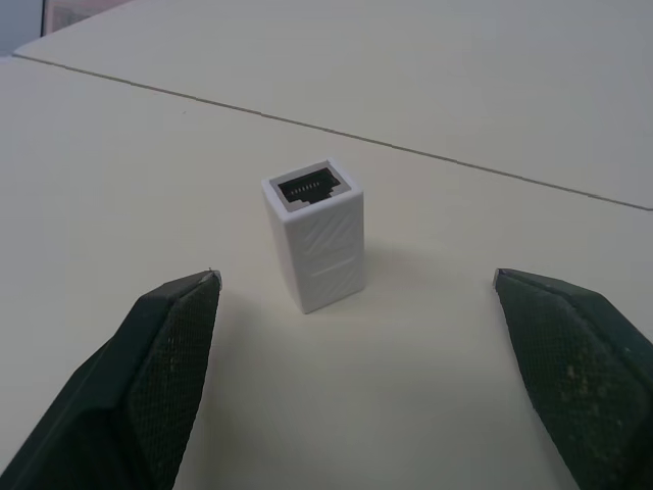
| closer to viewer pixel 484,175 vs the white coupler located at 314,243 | the white coupler located at 314,243 |
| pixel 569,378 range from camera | 0.070 m |
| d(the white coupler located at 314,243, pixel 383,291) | 0.028 m |
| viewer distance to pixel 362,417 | 0.086 m |
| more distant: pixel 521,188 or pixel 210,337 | pixel 521,188 |
